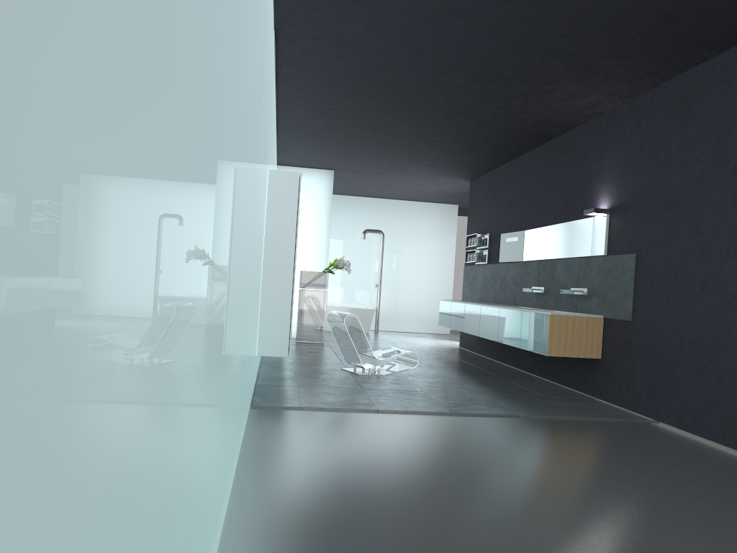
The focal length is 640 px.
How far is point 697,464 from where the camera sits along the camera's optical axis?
5251mm

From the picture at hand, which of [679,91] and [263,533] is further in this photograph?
[679,91]

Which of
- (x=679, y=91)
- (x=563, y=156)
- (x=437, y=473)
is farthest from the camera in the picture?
(x=563, y=156)

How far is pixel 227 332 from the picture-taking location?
272cm

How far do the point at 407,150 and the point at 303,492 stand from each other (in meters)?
8.68

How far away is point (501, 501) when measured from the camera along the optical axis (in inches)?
158

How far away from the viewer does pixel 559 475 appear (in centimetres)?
467

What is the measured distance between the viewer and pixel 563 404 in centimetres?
770

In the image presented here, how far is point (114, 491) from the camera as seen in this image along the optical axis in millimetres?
875

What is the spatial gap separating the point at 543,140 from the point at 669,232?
377 centimetres

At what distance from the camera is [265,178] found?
260 inches

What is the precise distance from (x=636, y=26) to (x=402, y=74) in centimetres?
267

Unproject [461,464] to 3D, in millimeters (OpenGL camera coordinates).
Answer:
(703, -1309, -4811)

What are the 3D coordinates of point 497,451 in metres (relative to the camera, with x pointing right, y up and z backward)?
(1.06, -1.33, -5.25)

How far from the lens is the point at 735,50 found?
6.10m

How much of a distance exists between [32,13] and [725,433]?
6.66 meters

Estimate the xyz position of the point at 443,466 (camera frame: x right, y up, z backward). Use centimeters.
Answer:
(55, -130, -470)

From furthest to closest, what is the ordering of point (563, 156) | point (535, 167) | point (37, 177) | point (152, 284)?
point (535, 167) → point (563, 156) → point (152, 284) → point (37, 177)

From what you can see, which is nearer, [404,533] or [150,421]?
[150,421]

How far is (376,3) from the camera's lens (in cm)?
567

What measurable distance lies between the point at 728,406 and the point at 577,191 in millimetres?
4145

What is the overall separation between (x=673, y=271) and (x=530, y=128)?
3632 mm

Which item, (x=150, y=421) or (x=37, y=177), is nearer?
(x=37, y=177)
